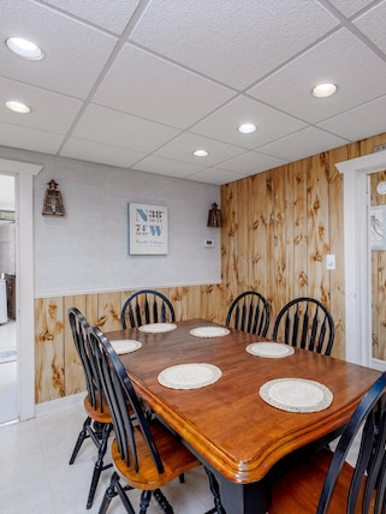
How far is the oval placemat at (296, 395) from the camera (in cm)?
130.4
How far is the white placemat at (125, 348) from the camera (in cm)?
201.8
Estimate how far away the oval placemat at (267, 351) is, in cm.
192.3
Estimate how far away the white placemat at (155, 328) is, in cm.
247.9
